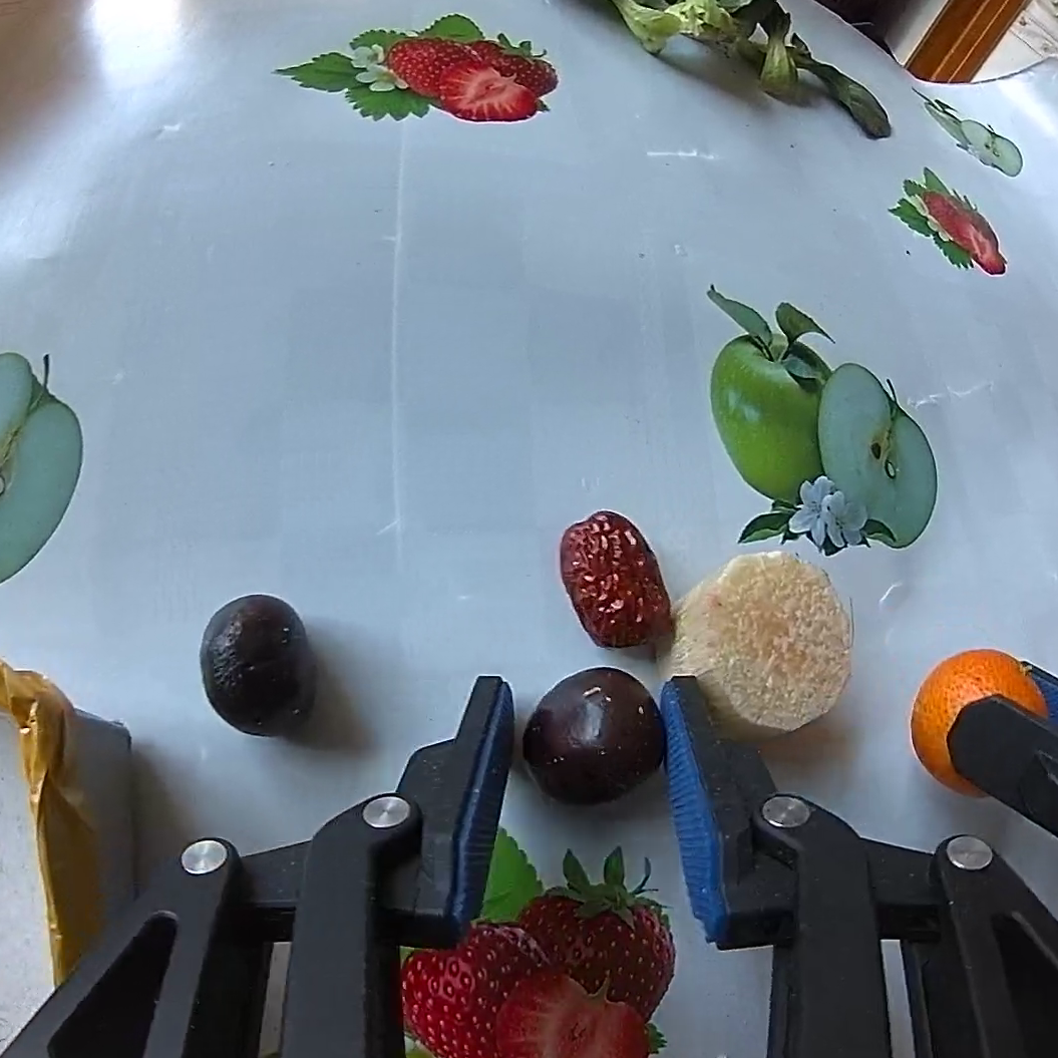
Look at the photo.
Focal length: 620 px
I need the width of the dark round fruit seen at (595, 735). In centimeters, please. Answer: Approx. 2.8 centimeters
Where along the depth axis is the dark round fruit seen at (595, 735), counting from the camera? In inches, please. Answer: Approx. 4.4 inches
